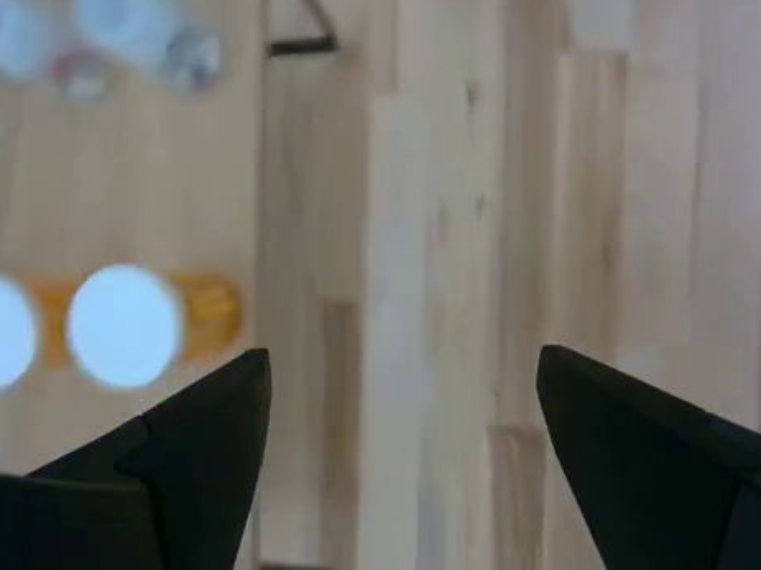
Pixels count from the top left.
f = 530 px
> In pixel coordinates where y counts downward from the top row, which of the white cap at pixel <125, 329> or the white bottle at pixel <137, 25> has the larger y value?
the white cap
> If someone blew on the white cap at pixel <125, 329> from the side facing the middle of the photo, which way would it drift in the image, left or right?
left
